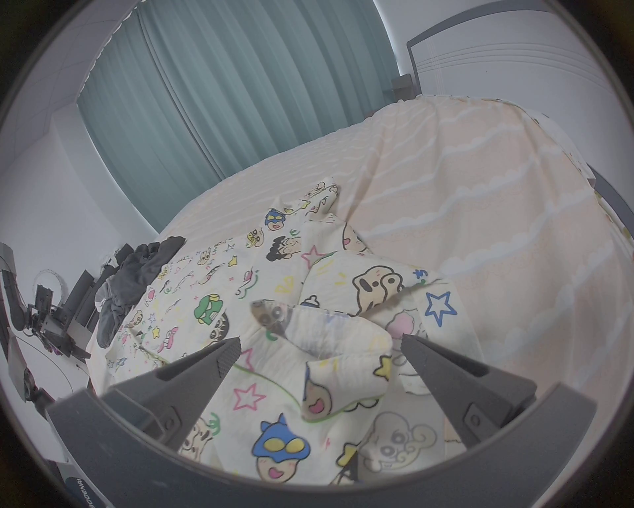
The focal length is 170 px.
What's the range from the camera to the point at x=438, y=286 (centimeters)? 11
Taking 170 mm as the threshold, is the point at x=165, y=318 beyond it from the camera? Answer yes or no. Yes.
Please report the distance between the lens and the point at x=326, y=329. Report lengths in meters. 0.12
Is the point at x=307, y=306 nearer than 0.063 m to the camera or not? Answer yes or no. No.
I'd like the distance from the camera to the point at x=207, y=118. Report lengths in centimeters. 110
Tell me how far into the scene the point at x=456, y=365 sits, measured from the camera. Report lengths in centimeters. 5
